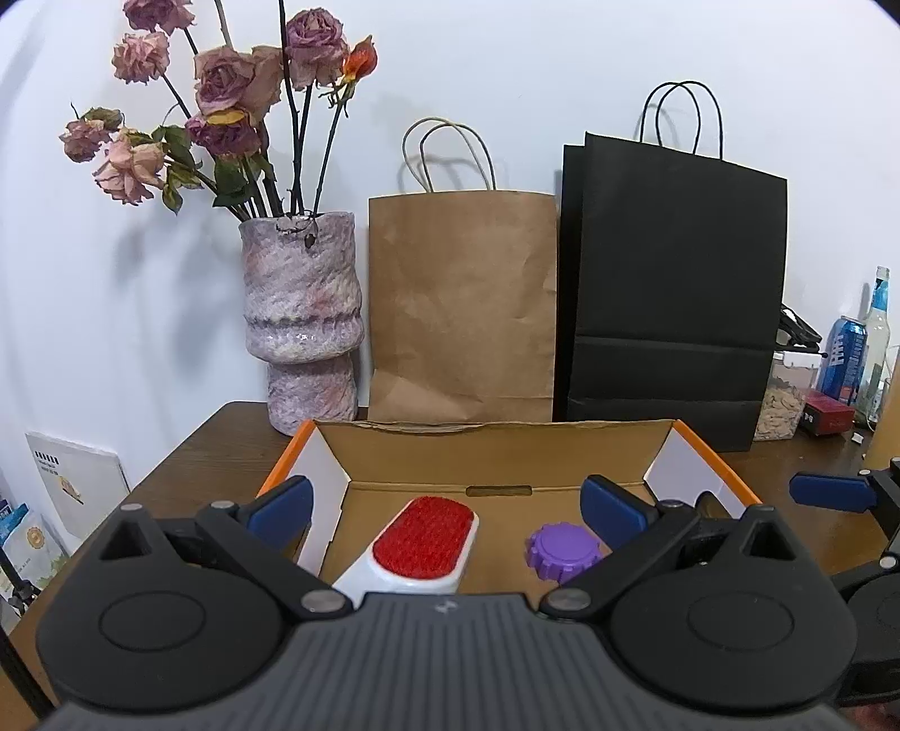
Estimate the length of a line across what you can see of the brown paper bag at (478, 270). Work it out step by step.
Actual span ≈ 20.3 cm
Opposite edges: (369, 270), (556, 270)
Apparent span = 556 − 369 = 187 px
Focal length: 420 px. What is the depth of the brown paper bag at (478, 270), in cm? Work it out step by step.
Depth = focal length × actual span / apparent span = 420 × 20.3 / 187 = 45.6 cm
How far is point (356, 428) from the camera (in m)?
0.34
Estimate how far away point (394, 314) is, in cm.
45.6
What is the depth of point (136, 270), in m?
0.50
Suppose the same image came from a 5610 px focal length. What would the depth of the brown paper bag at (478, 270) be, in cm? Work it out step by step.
Depth = focal length × actual span / apparent span = 5610 × 20.3 / 187 = 609.0 cm
